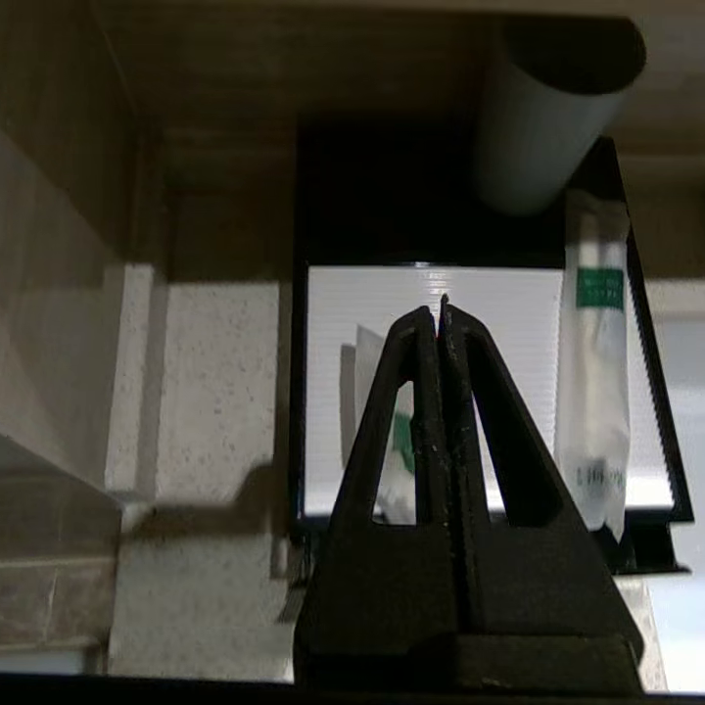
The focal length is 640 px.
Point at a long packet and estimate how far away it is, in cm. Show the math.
Pixel: (593, 393)
Endpoints: (558, 365), (626, 368)
Apparent span = √((626 − 558)² + (368 − 365)²) = 68 px
True span ≈ 3.9 cm
Distance = focal length × true span ÷ apparent span = 640 × 3.9 ÷ 68 = 36.7 cm
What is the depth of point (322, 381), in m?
0.348
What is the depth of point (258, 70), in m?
0.389
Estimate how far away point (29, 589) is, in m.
0.587
